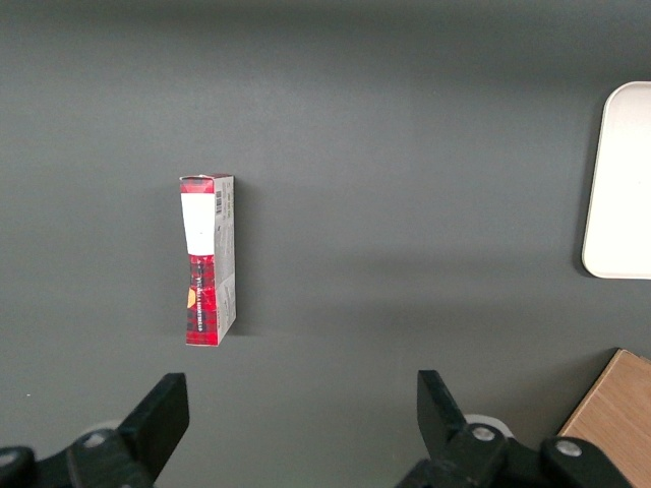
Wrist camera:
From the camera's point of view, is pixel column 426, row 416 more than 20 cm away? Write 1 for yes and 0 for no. 0
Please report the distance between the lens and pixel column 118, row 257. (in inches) 21.3 in.
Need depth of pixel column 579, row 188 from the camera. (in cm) Pixel column 579, row 188 sits about 53.1 cm away.
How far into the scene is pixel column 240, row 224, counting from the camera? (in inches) Maybe 21.1 in.
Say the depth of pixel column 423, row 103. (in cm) Roughly 50.6 cm from the viewpoint.
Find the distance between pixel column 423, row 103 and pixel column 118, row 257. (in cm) ~45.9 cm
